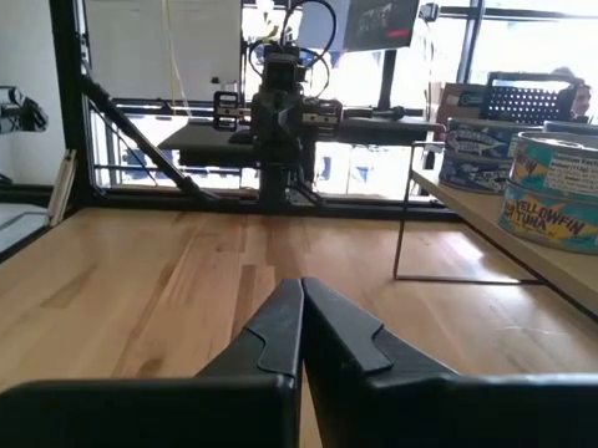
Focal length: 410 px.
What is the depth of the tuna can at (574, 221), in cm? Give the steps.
Actual span ≈ 3.1 cm
Endpoints: (570, 250), (578, 202)
Span in the image = √((578 − 570)² + (250 − 202)²) = 49 px
Distance = focal length × actual span ÷ span in the image = 410 × 3.1 ÷ 49 = 25.9 cm
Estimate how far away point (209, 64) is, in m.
3.143
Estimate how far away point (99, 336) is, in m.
0.391
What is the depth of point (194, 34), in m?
3.085
